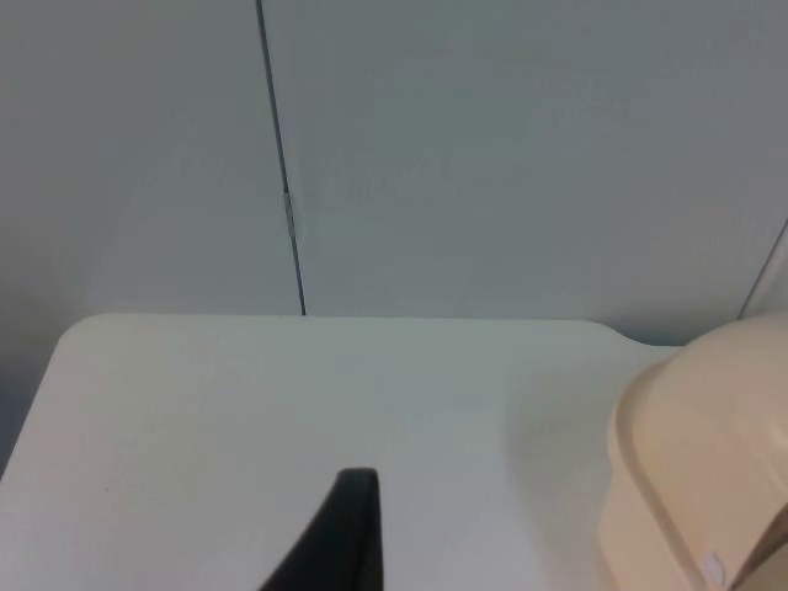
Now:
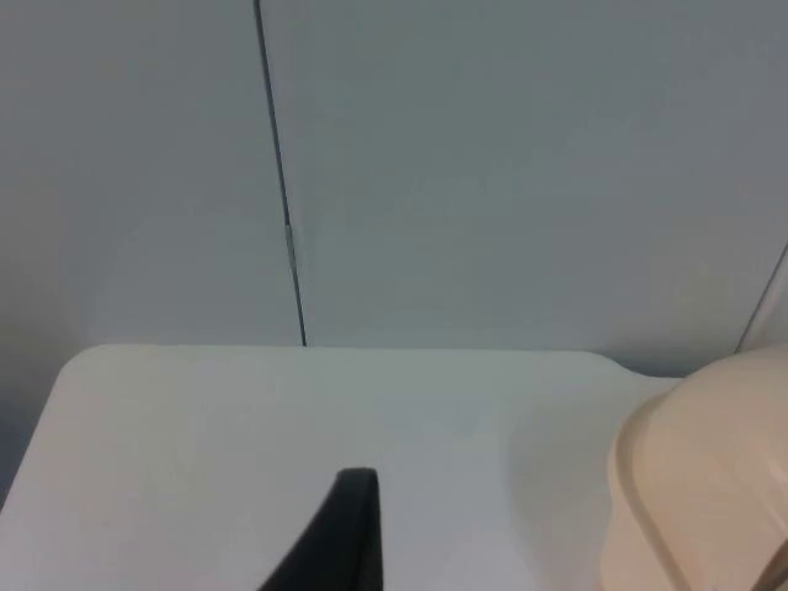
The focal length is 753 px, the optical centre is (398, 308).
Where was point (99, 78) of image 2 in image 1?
[93, 40]
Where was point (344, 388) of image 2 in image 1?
[343, 357]
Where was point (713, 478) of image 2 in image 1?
[713, 444]
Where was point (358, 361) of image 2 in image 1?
[358, 330]
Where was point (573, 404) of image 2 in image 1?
[572, 373]
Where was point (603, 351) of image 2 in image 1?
[603, 320]
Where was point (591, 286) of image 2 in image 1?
[592, 254]
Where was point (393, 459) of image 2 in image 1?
[393, 427]
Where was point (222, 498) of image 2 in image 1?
[222, 465]
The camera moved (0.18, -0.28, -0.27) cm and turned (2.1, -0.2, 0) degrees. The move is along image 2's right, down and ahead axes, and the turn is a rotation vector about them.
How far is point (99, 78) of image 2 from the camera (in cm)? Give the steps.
Same point in image 1: (93, 40)
Lens distortion: small
Without the rotation = (93, 40) rotated by (-2.1, 0.2, 0) degrees = (100, 71)
Parallax in y = 71 - 78 = -7 px, too small to triangulate
Depth ≈ 50.2 cm
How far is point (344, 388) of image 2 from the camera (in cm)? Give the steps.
Same point in image 1: (343, 357)
Lens distortion: small
Without the rotation = (343, 357) rotated by (-2.1, 0.2, 0) degrees = (345, 385)
Parallax in y = 385 - 388 = -3 px, too small to triangulate
Depth ≈ 67.8 cm
